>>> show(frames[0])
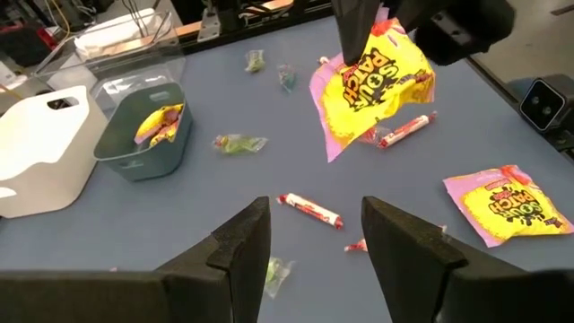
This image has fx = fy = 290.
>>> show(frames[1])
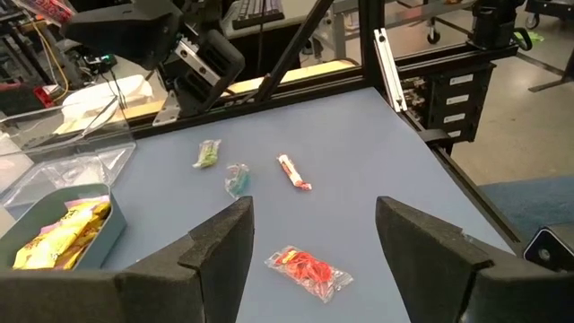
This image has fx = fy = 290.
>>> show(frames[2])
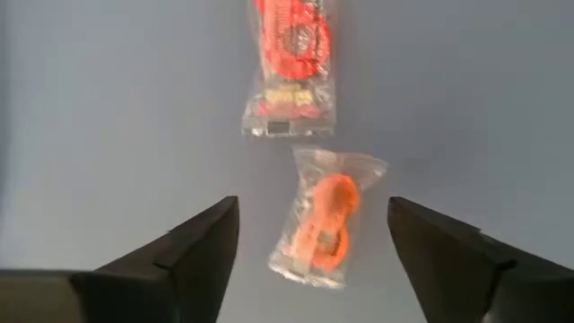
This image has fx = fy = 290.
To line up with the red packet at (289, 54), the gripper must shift left.
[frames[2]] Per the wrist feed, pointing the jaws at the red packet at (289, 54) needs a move up.
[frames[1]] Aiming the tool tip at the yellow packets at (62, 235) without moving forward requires 25.9 centimeters left and 12.5 centimeters down.
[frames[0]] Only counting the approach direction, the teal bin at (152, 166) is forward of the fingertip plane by 26.1 centimeters.
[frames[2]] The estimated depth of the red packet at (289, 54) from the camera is 10.4 centimeters.
